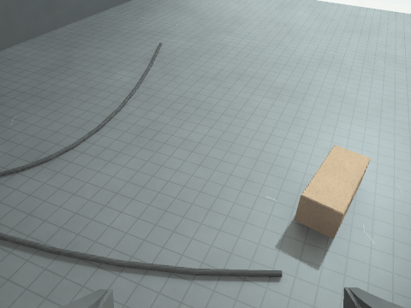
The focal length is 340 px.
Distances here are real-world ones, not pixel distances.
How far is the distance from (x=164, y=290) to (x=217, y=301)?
3.5cm

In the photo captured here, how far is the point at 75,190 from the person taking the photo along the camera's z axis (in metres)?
0.294

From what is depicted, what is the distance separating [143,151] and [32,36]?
1.226 feet

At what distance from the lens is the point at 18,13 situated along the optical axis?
1.760 ft

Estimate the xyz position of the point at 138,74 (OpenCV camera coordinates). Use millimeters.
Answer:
(-93, -110, 471)

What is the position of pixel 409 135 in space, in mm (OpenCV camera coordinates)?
(228, -21, 365)

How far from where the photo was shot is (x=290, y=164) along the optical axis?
1.060ft

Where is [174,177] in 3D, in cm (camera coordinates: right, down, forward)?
(-2.8, 2.1, 30.7)

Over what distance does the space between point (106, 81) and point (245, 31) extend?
0.298 m

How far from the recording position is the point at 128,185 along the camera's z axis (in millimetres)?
299

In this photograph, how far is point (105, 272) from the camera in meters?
0.232

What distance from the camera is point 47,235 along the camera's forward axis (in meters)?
0.256

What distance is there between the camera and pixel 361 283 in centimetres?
22.5

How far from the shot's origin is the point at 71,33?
0.590 metres

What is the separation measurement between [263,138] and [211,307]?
0.192 m

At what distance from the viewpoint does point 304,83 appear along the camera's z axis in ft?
1.511
